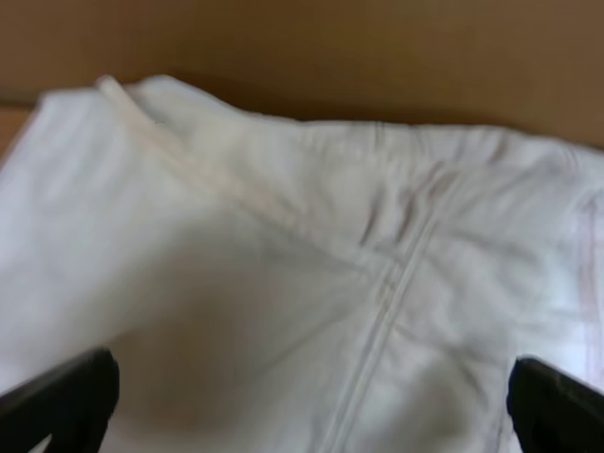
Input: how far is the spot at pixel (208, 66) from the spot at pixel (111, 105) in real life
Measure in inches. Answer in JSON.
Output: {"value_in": 3.3}
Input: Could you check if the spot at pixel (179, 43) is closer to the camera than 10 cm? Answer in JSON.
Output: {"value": false}
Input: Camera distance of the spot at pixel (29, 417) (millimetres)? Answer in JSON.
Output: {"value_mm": 68}
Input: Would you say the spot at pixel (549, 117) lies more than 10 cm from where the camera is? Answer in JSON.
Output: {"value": true}
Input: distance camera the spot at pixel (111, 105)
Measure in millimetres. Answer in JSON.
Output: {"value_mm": 166}
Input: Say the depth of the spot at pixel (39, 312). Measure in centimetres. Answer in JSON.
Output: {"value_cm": 14.1}
